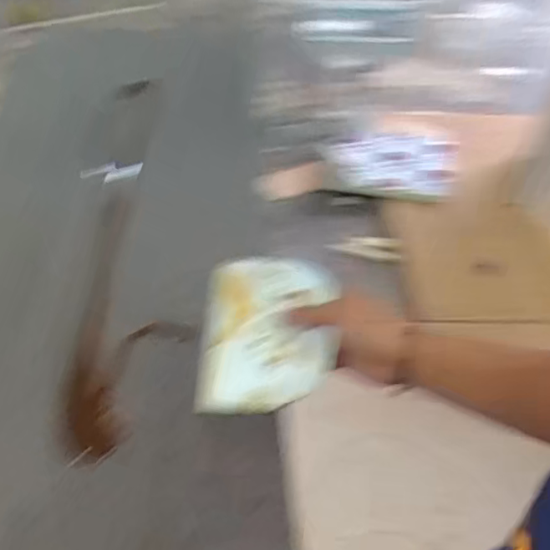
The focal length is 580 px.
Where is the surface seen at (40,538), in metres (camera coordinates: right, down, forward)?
(-0.203, 0.229, 0.501)

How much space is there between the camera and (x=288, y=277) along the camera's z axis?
0.56 meters

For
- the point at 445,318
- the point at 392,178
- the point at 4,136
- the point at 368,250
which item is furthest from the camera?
the point at 392,178

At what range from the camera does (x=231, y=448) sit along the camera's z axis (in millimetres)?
537

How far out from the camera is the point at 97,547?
50.4 centimetres

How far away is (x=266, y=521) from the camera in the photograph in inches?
20.64

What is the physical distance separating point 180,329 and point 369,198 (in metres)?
1.91

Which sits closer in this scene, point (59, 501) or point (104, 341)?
point (59, 501)

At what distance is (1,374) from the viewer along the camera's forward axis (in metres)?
0.64

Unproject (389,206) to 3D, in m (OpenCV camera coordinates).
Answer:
(0.490, -0.294, 2.464)

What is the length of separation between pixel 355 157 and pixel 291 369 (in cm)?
224.5

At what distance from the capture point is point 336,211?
2403 mm

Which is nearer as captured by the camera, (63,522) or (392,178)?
(63,522)

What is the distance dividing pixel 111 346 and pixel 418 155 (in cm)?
241.3

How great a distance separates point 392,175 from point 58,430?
7.456 ft

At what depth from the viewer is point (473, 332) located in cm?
202.4

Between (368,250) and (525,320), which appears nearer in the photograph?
(525,320)

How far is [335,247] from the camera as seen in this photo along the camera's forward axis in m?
2.39

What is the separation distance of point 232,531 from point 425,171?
2502mm

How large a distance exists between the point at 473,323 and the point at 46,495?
5.806 ft

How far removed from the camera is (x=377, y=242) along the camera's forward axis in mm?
2339

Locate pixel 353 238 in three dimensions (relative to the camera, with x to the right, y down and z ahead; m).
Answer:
(0.317, -0.147, 2.341)

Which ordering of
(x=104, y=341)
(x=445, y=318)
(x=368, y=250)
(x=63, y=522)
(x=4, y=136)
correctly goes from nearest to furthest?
(x=63, y=522), (x=104, y=341), (x=4, y=136), (x=445, y=318), (x=368, y=250)
